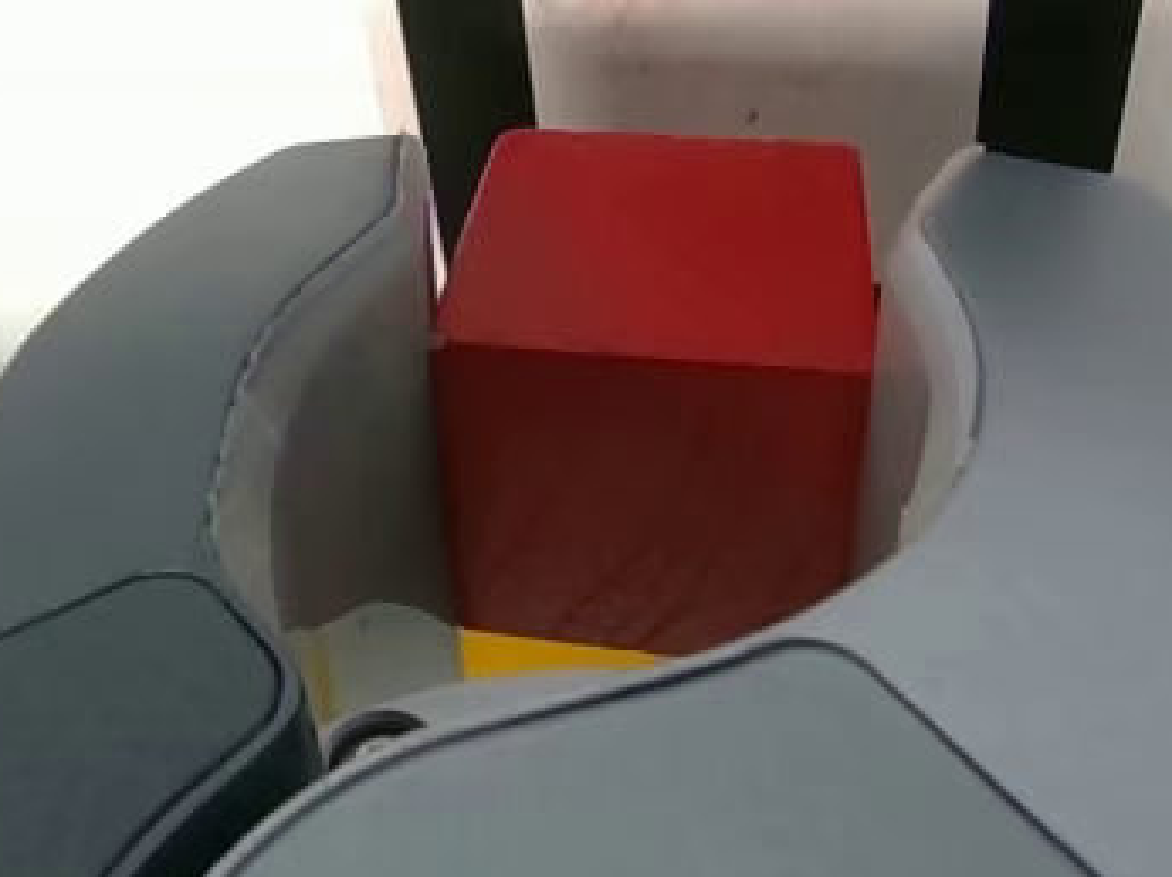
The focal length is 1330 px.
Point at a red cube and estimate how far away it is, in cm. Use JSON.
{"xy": [652, 370], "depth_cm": 11.1}
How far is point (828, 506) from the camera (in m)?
0.11
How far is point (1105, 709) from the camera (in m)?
0.06
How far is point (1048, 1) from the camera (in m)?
0.17
